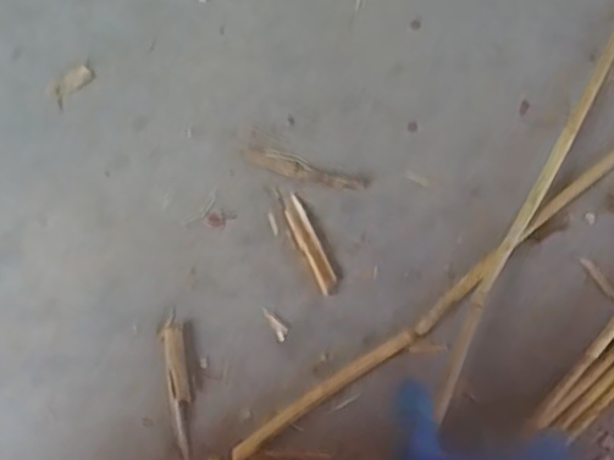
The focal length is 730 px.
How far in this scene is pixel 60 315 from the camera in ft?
2.00

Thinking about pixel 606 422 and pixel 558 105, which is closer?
pixel 606 422

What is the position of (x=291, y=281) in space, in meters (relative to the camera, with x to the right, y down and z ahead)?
(-0.013, 0.043, 0.608)

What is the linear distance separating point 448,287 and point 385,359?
3.16 inches

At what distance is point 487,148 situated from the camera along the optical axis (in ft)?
2.07

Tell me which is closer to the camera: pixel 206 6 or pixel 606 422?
pixel 606 422

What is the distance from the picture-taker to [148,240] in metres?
0.61

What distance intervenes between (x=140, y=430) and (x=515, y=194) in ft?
1.20

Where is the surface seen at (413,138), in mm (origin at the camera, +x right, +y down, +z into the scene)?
(92, -79, 633)

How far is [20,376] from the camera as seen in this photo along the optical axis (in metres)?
0.60

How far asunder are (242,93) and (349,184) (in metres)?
0.12

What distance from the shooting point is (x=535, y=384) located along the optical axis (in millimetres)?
571

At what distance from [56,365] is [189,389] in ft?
0.37

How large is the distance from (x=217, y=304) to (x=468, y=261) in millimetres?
211

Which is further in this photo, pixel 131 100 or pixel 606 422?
pixel 131 100

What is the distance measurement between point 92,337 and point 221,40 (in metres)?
0.28

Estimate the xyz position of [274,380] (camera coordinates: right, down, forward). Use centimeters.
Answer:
(-2.7, 12.2, 59.3)

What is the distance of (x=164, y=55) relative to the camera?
25.50 inches

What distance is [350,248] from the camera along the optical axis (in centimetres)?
61.0

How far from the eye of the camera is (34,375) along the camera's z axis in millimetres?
600

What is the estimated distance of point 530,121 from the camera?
0.63 m
